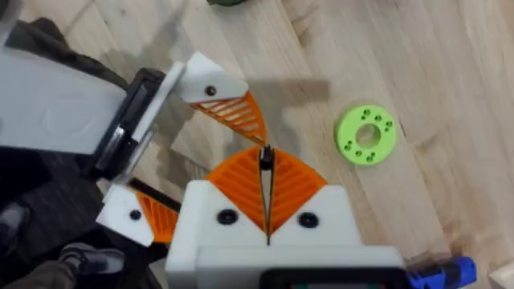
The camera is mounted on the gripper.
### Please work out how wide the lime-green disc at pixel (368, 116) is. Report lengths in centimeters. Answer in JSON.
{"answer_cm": 8.8}

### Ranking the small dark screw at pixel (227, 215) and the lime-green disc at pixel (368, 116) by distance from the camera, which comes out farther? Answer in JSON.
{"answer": "lime-green disc"}

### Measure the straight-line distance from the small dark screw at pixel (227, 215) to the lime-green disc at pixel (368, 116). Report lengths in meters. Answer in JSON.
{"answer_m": 0.332}

